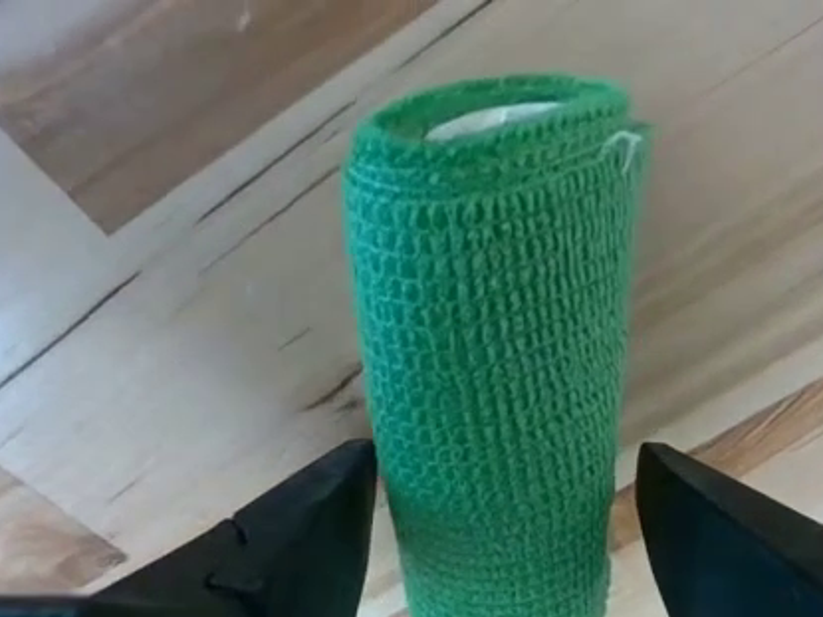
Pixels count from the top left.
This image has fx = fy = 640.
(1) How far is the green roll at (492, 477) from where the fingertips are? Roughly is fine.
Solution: ~2 centimeters
